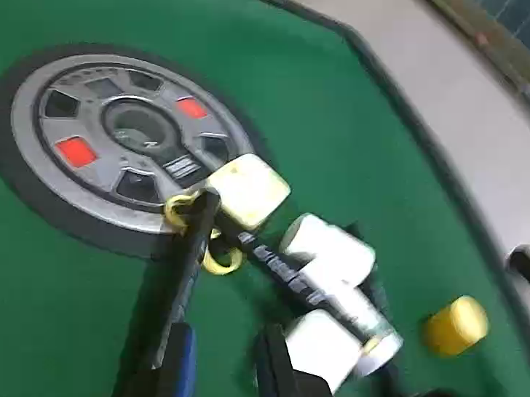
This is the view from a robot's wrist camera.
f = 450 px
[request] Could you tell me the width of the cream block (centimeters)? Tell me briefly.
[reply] Just about 4.7 centimeters.
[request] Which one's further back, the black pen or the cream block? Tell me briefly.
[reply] The cream block is further.
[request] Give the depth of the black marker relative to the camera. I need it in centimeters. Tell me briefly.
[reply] I'd say 26.5 centimeters.
